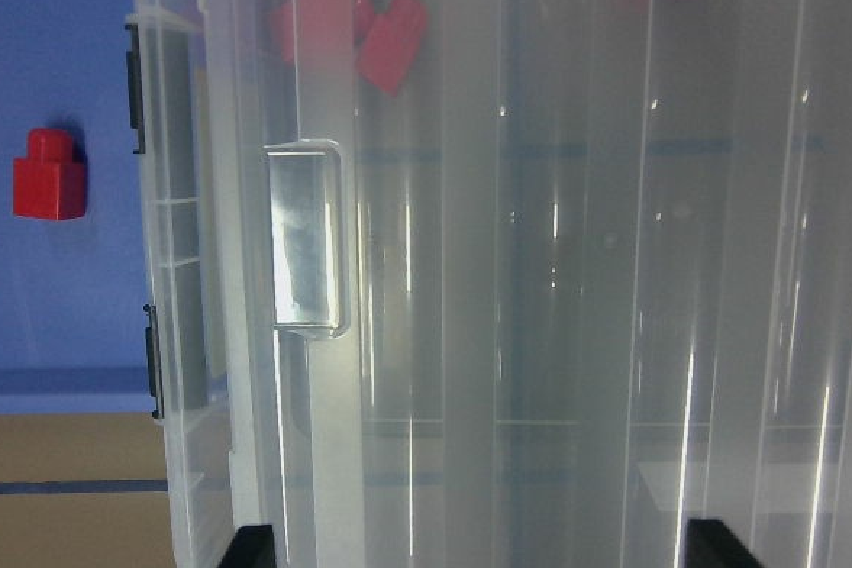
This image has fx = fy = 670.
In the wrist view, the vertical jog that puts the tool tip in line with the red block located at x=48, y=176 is 10.2 cm up.
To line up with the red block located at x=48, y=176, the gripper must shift left.
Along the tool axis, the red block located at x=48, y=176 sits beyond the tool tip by 27.7 cm.
